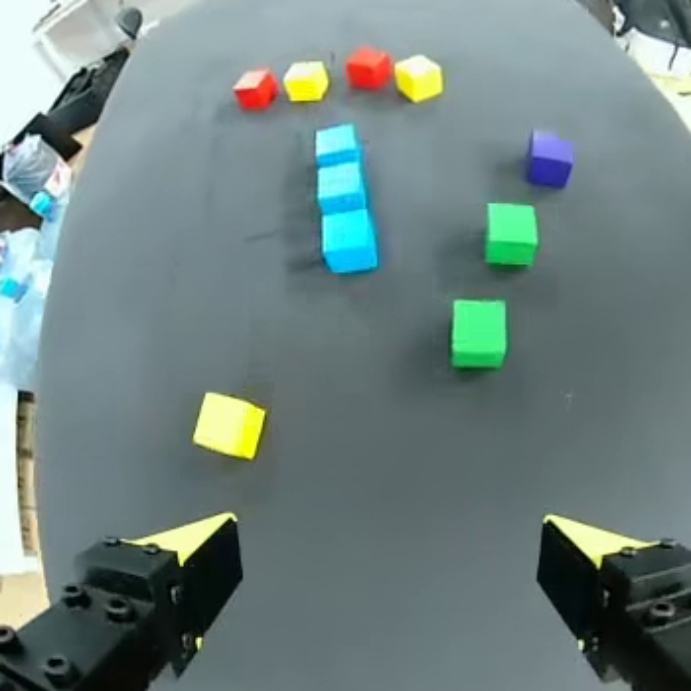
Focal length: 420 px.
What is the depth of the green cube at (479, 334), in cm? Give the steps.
True span ≈ 3.0 cm
Edges: (453, 334), (506, 334)
Span in pixels = 506 - 453 = 53 px
Distance = focal length × true span / span in pixels = 420 × 3.0 / 53 = 23.8 cm
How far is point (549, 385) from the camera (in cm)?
24.2
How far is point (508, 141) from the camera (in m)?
0.295
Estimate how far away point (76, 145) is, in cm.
152.5
